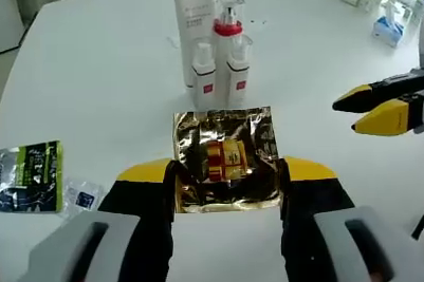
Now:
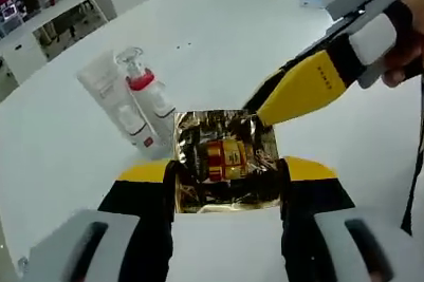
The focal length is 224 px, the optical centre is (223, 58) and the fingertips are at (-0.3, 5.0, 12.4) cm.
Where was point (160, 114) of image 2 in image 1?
[233, 66]
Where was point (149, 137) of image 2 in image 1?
[211, 85]
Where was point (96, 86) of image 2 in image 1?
[187, 12]
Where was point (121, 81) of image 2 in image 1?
[211, 19]
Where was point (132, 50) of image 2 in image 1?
out of view
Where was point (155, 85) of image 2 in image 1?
[242, 37]
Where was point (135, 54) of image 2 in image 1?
[236, 2]
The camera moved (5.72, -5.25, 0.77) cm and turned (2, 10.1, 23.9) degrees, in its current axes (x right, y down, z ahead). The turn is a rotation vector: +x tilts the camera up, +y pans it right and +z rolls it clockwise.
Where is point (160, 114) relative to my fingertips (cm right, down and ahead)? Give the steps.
Match in image 1: (233, 66)
Lens distortion: too large to triangulate
Depth by eye: about 30.5 cm
Right of the camera: about -9.1 cm
Down from the camera: about 8.0 cm
Offset = (right, down, depth) - fingertips = (-9.1, 8.0, 30.5) - (-0.3, 5.0, 12.4) = (-8.8, 3.0, 18.1) cm
Between the fingers? no
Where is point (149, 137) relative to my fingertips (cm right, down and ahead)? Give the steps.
Match in image 1: (211, 85)
Lens distortion: too large to triangulate
Depth by eye: about 30.1 cm
Right of the camera: about -10.9 cm
Down from the camera: about 11.6 cm
Offset = (right, down, depth) - fingertips = (-10.9, 11.6, 30.1) - (-0.3, 5.0, 12.4) = (-10.6, 6.6, 17.7) cm
Between the fingers? no
